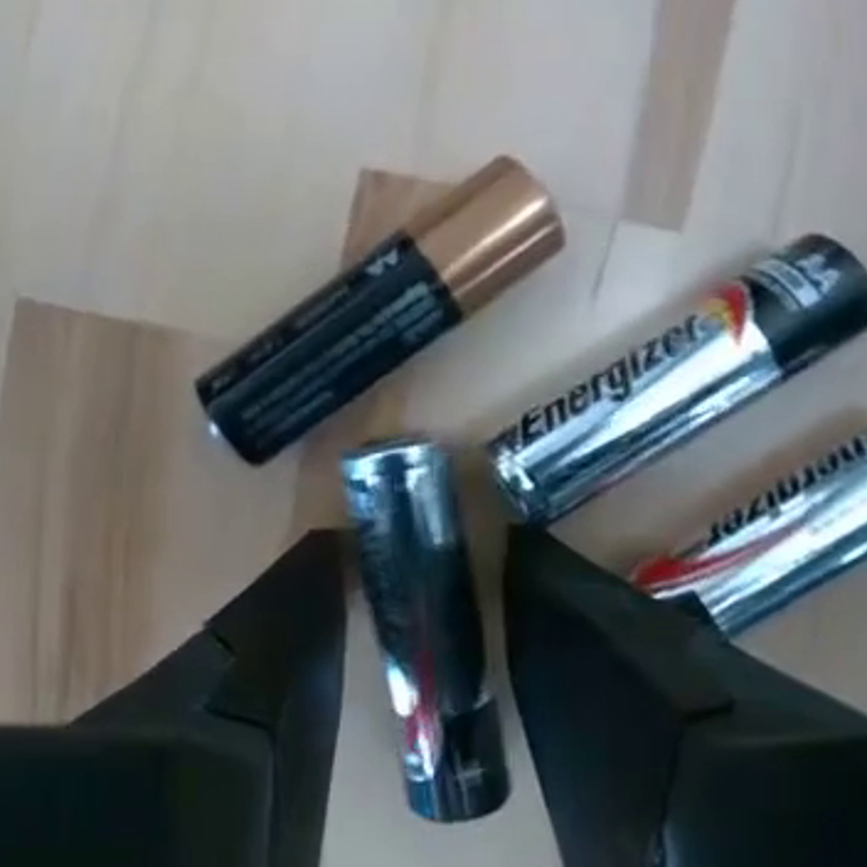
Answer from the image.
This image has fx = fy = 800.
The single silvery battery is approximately 0.5 inches in width.
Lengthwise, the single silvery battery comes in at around 1.8 inches.
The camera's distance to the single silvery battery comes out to 3.5 inches.
